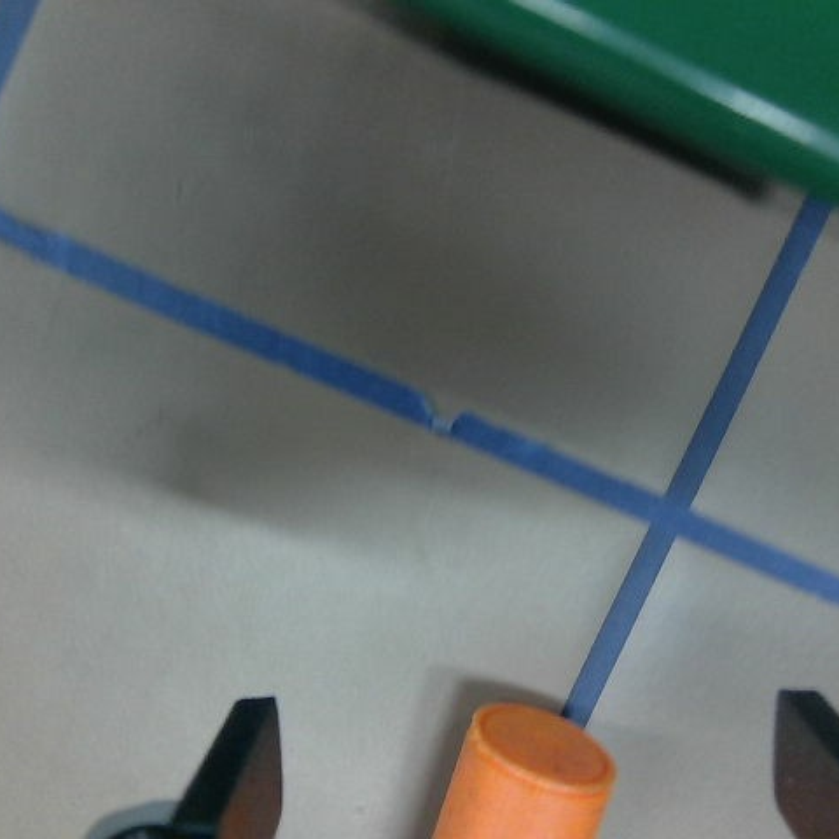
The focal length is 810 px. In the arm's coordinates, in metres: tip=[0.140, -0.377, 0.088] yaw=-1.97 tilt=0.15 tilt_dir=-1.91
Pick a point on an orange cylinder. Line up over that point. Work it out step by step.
Orange cylinder: pixel (532, 776)
Going straight down, the gripper lands at: (455, 575)
Error right in the image: about 0.013 m
Error up in the image: about -0.041 m
Image right, in the arm's axes = (cos(yaw), sin(yaw)) = (cos(-1.97), sin(-1.97)) = (-0.389, -0.921)
Image up, in the arm's axes = (-sin(yaw), cos(yaw)) = (0.921, -0.389)
Move = error right * image right + error up * image up = 0.013 * (-0.389, -0.921) + (-0.041) * (0.921, -0.389) = (-0.043, 0.004) m
Target = tip + move = (0.140, -0.377) + (-0.043, 0.004) = (0.097, -0.373) m
Length of the move = sqrt((-0.043)^2 + 0.004^2) = 0.043 m
Lined up before the move (within 0.02 m)? 0.043 >= 0.02, so no
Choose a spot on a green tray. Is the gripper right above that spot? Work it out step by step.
Green tray: pixel (834, 97)
Going straight down, the gripper lands at: (455, 575)
Error right in the image: about 0.076 m
Error up in the image: about 0.125 m
Image right, in the arm's axes = (cos(yaw), sin(yaw)) = (cos(-1.97), sin(-1.97)) = (-0.389, -0.921)
Image up, in the arm's axes = (-sin(yaw), cos(yaw)) = (0.921, -0.389)
Move = error right * image right + error up * image up = 0.076 * (-0.389, -0.921) + 0.125 * (0.921, -0.389) = (0.086, -0.119) m
Target = tip + move = (0.140, -0.377) + (0.086, -0.119) = (0.226, -0.496) m
Length of the move = sqrt(0.086^2 + (-0.119)^2) = 0.147 m
Lined up (within 0.02 m)? 0.147 >= 0.02, so no
